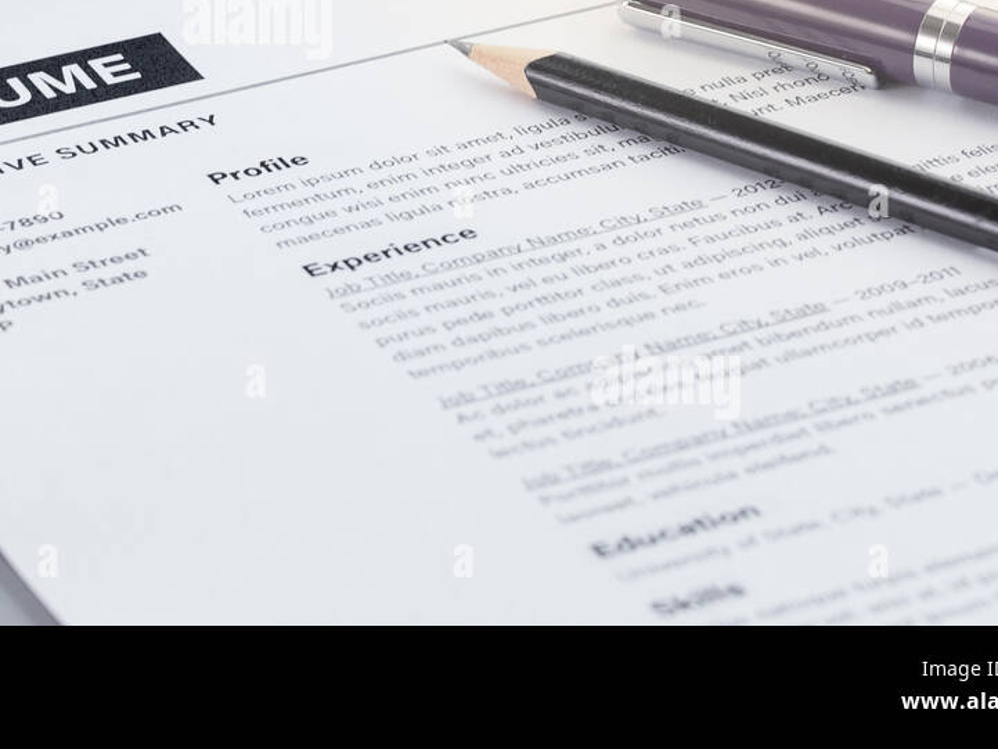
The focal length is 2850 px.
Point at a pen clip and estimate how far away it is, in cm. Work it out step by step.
Position in the image: (741, 42)
Opposite edges: (619, 7), (879, 79)
Apparent size = sqrt((879 - 619)^2 + (79 - 7)^2) = 270 px
Physical size: about 3.6 cm
Distance = focal length * physical size / apparent size = 2850 * 3.6 / 270 = 38.0 cm
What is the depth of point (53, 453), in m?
0.322
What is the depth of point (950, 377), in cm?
32.6
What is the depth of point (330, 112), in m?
0.373
